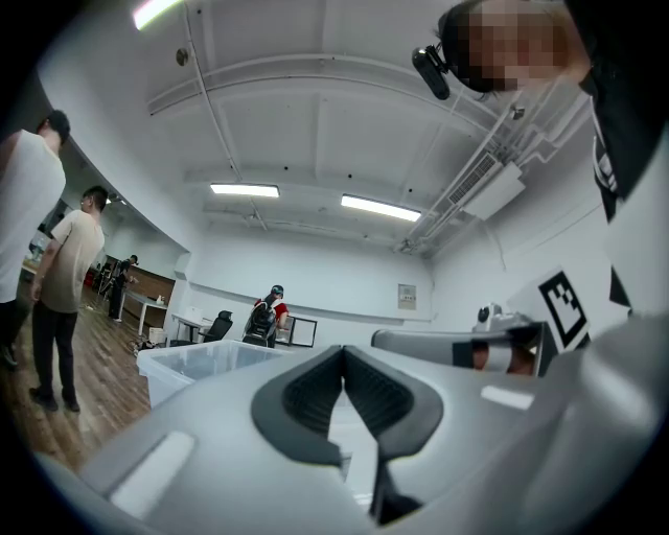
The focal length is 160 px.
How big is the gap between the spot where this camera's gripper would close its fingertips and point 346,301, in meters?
2.90

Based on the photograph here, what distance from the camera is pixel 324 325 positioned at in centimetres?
279.8

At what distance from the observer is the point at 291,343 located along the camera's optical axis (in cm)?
214.2

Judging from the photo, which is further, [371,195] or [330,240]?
[330,240]

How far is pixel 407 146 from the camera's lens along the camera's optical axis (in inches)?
66.11

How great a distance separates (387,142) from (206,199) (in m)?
3.77

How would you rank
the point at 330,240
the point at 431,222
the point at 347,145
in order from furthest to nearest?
the point at 330,240, the point at 431,222, the point at 347,145

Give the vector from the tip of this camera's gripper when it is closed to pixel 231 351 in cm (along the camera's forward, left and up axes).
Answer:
(35.3, 38.6, -25.2)

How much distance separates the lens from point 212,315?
261.5 centimetres

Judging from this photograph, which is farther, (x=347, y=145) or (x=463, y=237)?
(x=463, y=237)

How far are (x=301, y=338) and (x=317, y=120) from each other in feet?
9.79

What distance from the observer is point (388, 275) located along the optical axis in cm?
318.4

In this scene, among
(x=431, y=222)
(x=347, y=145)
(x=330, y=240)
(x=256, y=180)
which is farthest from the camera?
(x=330, y=240)

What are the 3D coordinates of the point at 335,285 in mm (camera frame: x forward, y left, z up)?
(3013, 38, -371)

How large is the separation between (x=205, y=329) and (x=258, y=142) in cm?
307.5

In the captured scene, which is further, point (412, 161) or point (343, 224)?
point (343, 224)

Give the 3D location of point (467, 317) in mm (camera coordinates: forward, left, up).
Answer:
(2091, -2147, -833)

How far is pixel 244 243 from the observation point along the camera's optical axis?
310.6 centimetres

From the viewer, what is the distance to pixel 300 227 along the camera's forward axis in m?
3.16

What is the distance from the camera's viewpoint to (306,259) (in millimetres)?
3125

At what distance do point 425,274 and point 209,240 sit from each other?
5.01 meters

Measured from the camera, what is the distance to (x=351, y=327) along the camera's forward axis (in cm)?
283.0

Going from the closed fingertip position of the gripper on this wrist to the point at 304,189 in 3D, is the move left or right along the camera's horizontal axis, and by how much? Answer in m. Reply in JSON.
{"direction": "left", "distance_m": 0.511}

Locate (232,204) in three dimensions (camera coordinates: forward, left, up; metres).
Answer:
(2.956, 2.285, 1.368)

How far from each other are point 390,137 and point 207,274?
4.05 m

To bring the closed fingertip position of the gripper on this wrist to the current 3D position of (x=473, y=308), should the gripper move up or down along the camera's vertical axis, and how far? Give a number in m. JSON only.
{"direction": "down", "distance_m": 0.628}

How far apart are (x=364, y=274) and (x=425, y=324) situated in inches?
66.16
